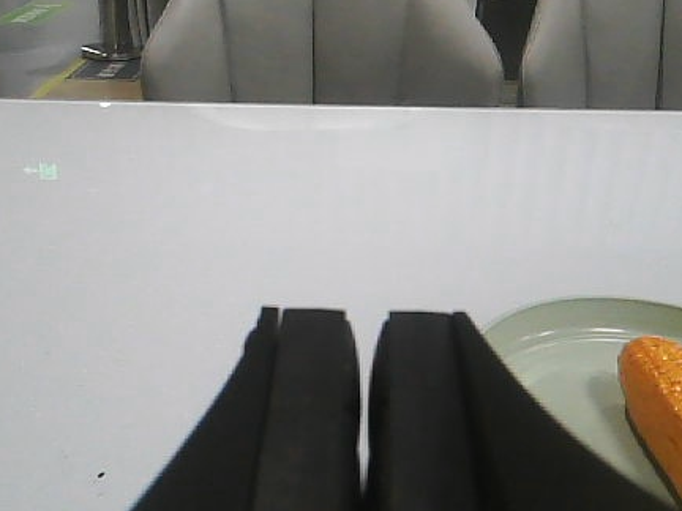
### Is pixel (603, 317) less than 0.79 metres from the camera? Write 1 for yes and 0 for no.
1

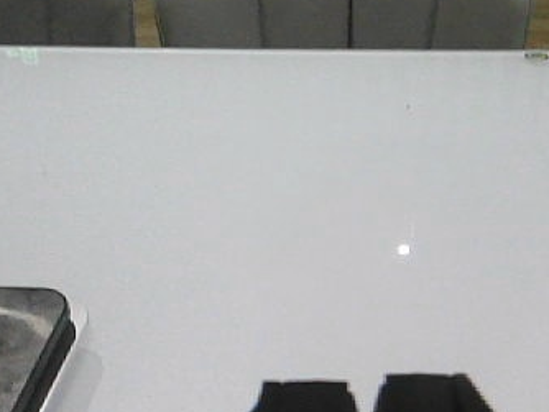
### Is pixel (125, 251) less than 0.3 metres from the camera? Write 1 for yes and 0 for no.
0

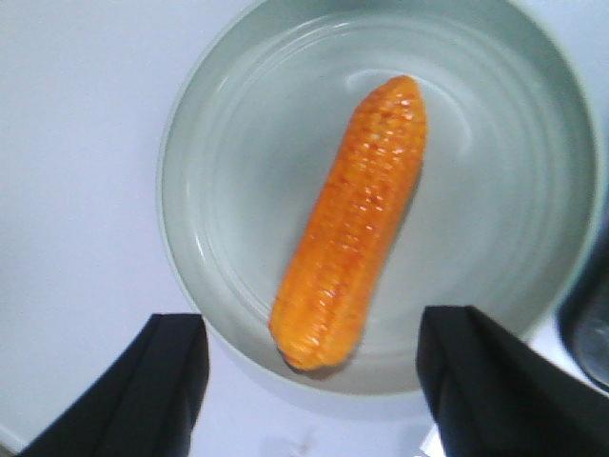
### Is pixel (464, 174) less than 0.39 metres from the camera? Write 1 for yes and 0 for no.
1

